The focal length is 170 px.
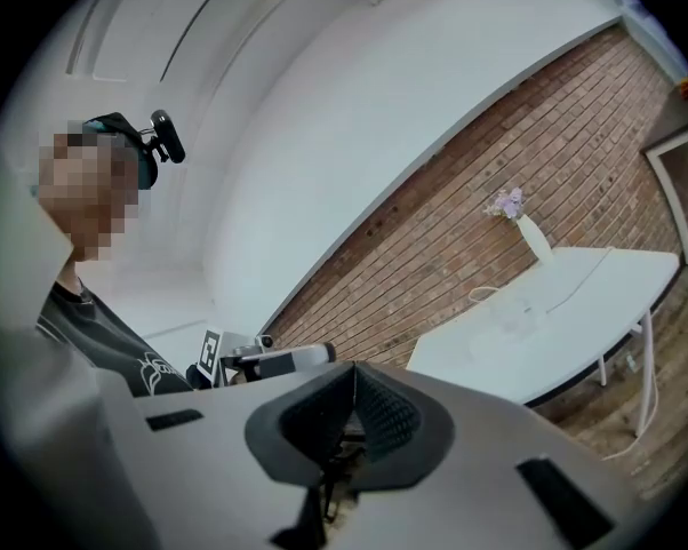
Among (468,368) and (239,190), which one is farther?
(239,190)

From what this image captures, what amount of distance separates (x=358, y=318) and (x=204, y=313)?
7.871 feet

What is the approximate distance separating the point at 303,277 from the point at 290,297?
28.6 centimetres

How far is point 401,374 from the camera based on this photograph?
8.8 centimetres

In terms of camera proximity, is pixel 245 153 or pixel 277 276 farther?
pixel 245 153

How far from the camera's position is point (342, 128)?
2.646 feet

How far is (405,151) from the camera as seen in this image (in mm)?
659

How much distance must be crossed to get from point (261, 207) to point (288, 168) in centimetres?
40.7

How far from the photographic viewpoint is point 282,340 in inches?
64.05

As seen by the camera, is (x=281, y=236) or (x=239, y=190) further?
(x=239, y=190)

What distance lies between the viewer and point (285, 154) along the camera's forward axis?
1.07 meters

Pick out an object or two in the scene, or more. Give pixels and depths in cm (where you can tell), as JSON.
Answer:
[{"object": "table", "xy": [581, 328]}, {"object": "brick wall", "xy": [444, 237], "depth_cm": 75.1}]

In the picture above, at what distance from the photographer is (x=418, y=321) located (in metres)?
0.87

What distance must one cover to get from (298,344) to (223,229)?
5.090 ft

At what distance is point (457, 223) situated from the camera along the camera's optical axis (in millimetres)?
705

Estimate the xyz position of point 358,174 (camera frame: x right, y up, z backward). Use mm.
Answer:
(68, 507, -800)

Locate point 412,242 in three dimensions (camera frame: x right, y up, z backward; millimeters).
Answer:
(349, 166, -844)

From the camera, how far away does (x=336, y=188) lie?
880mm
